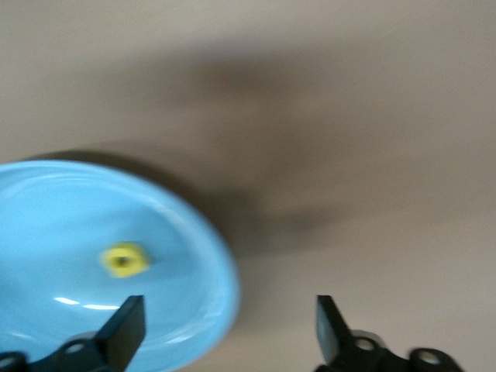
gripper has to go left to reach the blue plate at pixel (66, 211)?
yes

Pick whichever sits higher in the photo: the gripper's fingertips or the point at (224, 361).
the gripper's fingertips

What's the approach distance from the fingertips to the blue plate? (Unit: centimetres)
3.5 cm

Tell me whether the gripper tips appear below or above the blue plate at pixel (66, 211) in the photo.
below

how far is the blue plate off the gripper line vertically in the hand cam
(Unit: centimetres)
up by 4.5 cm

